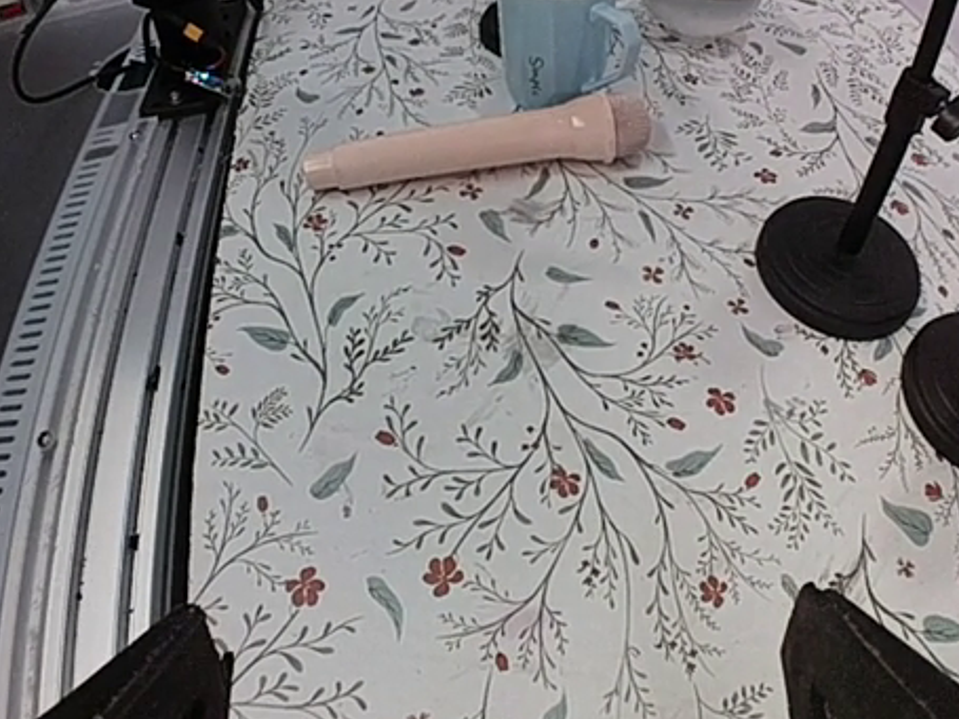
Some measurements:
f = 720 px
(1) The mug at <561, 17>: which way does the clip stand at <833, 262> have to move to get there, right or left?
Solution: left
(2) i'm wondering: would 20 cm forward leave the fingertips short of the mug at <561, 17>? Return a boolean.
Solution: true
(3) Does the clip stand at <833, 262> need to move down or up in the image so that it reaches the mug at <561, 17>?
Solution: up
